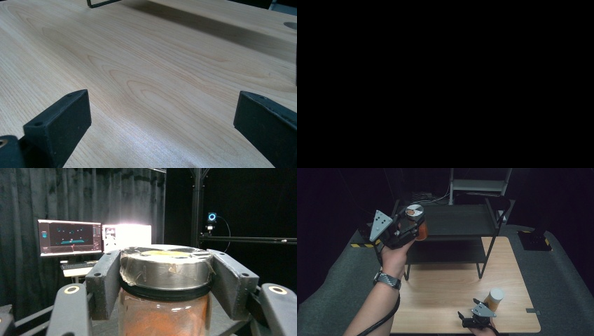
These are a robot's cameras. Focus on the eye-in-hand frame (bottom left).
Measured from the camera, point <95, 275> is 75 millimeters away.
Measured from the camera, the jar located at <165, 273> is 75 millimeters away.
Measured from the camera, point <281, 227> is 964 millimeters away.
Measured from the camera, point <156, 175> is 2289 millimeters away.
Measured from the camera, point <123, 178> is 1999 millimeters away.
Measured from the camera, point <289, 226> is 933 millimeters away.
